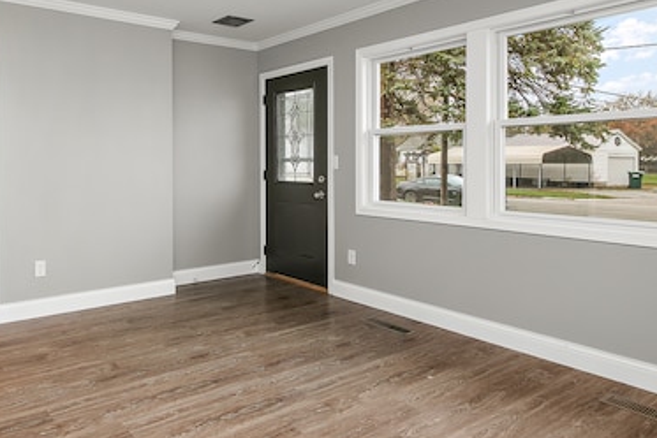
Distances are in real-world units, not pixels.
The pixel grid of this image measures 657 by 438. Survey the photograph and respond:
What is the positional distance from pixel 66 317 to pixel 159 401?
1.72m

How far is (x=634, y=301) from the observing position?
3.29 meters

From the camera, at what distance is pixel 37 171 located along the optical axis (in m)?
3.86

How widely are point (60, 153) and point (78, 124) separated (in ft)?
0.94

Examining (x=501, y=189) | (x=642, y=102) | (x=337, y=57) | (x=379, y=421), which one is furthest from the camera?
(x=337, y=57)

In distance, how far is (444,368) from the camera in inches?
134

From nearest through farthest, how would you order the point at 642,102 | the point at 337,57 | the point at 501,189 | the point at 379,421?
the point at 379,421, the point at 642,102, the point at 501,189, the point at 337,57

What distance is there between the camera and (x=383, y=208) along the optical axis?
4610mm

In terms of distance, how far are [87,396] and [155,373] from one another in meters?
0.44

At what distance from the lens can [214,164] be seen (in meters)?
5.37

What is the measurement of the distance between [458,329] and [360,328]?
681mm

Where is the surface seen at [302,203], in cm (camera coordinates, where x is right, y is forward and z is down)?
(-28, 535, -16)

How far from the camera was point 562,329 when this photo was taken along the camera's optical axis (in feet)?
11.7

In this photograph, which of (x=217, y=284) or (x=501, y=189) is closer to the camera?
(x=501, y=189)

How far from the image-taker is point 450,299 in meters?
4.15

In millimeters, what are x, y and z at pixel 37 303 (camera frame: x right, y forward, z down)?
(-2270, 3920, 668)

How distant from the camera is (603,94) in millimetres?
3454

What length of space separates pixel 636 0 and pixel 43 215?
416 cm

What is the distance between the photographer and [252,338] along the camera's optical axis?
12.3ft

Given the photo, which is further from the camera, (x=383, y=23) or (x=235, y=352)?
(x=383, y=23)

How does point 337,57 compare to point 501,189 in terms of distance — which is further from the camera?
point 337,57

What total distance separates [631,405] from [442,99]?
89.4 inches

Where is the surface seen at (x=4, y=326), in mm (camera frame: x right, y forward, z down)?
(-2395, 3680, 804)
